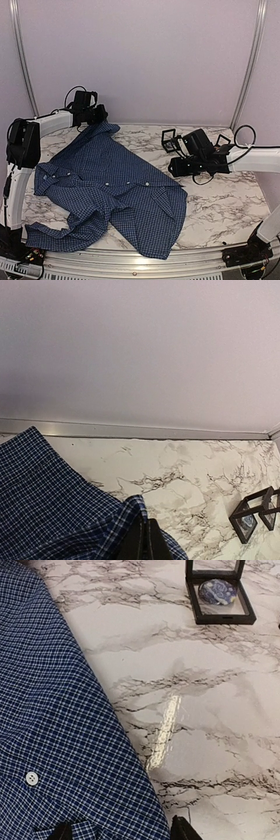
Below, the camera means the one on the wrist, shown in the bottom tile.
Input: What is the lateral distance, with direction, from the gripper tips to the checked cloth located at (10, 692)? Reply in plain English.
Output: The side offset from the fingertips to the checked cloth located at (10, 692) works out to 0.113 metres to the left.
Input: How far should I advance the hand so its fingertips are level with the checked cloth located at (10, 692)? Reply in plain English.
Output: Only counting the approach direction, the checked cloth located at (10, 692) is forward of the fingertip plane by 0.151 metres.
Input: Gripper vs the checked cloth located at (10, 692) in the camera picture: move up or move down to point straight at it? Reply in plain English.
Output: In this camera frame, the fingers aim at the checked cloth located at (10, 692) once they move up.
